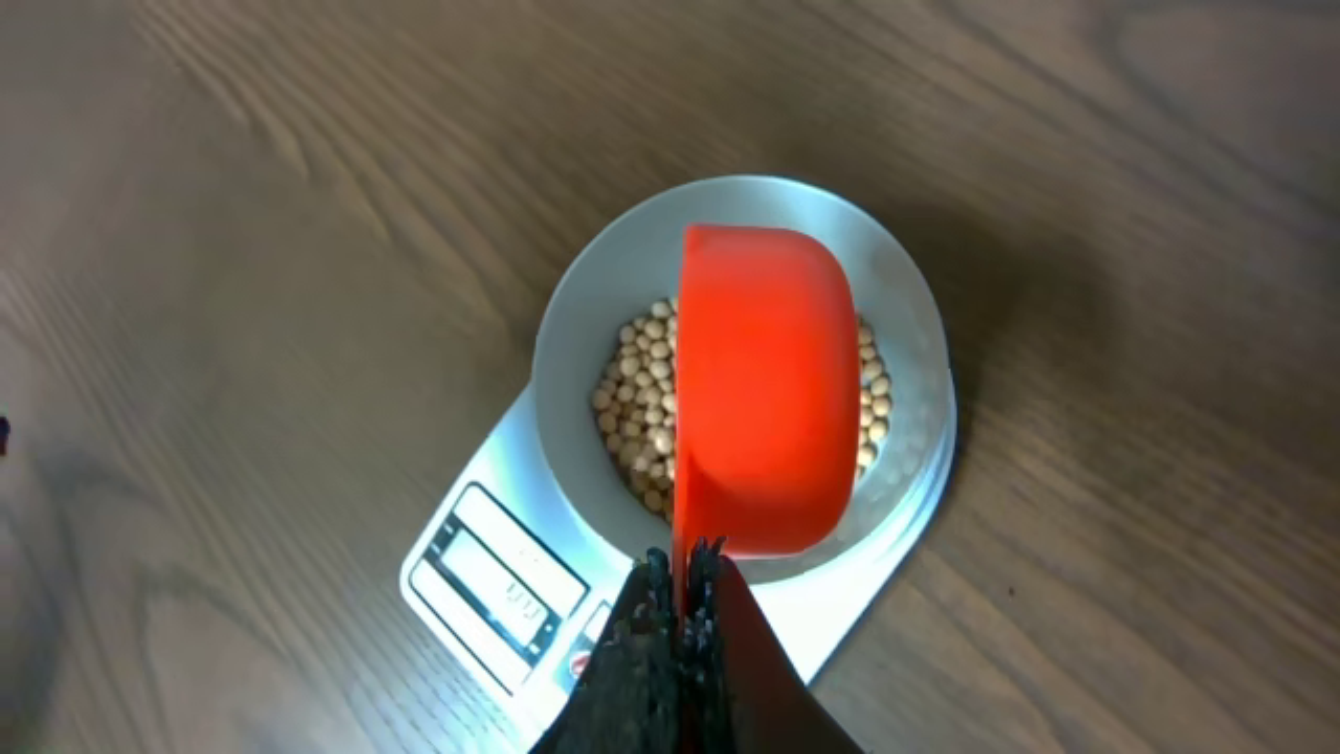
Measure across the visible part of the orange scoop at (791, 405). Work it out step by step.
Physical size ≈ 2.7 cm
Endpoints: (680, 403), (858, 407)
Size in pixels = √((858 − 680)² + (407 − 403)²) = 178 px
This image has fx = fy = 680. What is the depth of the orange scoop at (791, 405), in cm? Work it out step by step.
Depth = focal length × physical size / size in pixels = 680 × 2.7 / 178 = 10.3 cm
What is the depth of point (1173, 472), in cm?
23.0
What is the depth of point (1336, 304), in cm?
22.7
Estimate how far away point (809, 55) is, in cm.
29.9
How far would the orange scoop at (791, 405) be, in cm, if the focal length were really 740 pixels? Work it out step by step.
Depth = focal length × physical size / size in pixels = 740 × 2.7 / 178 = 11.2 cm
